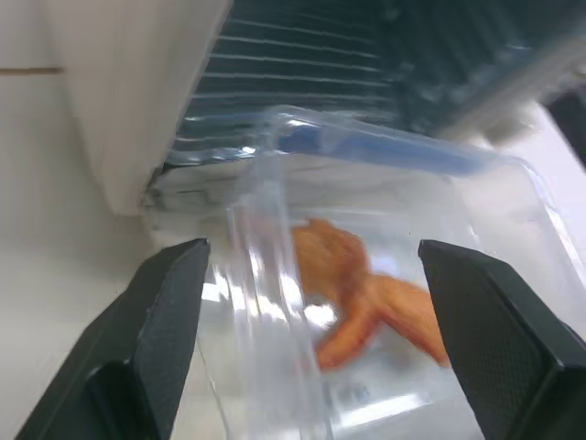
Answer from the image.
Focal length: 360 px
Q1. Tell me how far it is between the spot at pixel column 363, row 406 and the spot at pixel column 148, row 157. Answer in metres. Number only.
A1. 0.165

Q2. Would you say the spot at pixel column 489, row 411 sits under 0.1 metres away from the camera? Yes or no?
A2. Yes

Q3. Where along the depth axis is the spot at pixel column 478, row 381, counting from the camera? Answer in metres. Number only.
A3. 0.072

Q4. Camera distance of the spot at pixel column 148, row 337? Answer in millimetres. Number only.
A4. 61

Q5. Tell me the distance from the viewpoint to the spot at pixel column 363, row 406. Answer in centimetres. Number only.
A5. 19.3

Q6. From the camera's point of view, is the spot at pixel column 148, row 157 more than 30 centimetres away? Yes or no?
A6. No

